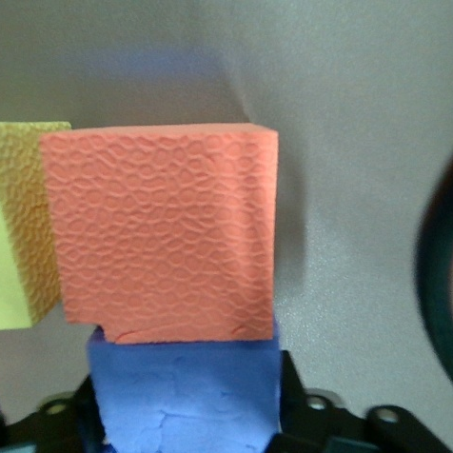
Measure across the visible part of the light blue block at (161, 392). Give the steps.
Real size ≈ 5.7 cm
Edge pixels: (96, 392), (279, 394)
Apparent size = √((279 − 96)² + (394 − 392)²) = 183 px
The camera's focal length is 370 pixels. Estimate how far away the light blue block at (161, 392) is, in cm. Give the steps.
Depth = focal length × real size / apparent size = 370 × 5.7 / 183 = 11.5 cm
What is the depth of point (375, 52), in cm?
14.4
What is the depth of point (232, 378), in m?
0.112
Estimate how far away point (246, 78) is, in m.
0.146
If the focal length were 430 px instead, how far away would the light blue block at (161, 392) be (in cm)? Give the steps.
Depth = focal length × real size / apparent size = 430 × 5.7 / 183 = 13.4 cm
